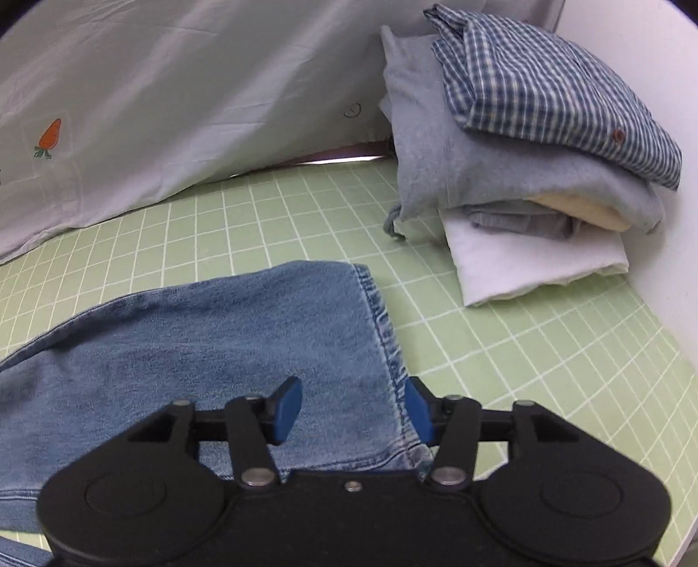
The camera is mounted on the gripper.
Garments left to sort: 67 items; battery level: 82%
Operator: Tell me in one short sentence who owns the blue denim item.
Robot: The photo doesn't show who owns the denim item, so I can't tell.
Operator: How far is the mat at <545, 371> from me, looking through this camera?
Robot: 257 mm.
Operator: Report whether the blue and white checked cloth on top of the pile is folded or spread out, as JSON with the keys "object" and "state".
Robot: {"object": "checked cloth", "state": "folded"}
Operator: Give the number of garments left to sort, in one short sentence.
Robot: There are 67 items left to sort.
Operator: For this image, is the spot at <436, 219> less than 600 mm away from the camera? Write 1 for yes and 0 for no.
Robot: 1
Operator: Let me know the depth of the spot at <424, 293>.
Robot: 306 mm.
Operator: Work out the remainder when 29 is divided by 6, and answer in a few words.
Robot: The remainder is 5.
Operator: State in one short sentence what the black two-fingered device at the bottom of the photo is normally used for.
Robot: It is used for gripping and picking up objects.
